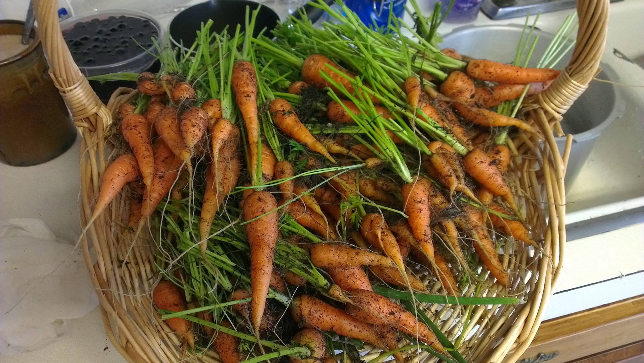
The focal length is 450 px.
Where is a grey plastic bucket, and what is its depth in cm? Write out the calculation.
Pixel: (578, 114)
Edge pixels: (471, 25), (603, 130)
Span in the image = √((603 − 471)² + (130 − 25)²) = 169 px
Real span ≈ 23.6 cm
Distance from the camera = focal length × real span / span in the image = 450 × 23.6 / 169 = 62.8 cm
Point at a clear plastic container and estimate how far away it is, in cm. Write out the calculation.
Pixel: (124, 64)
Edge pixels: (60, 22), (154, 58)
Span in the image = √((154 − 60)² + (58 − 22)²) = 101 px
Real span ≈ 12.1 cm
Distance from the camera = focal length × real span / span in the image = 450 × 12.1 / 101 = 53.9 cm
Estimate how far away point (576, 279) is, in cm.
47.0
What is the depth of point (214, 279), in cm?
40.0
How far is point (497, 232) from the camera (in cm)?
46.3
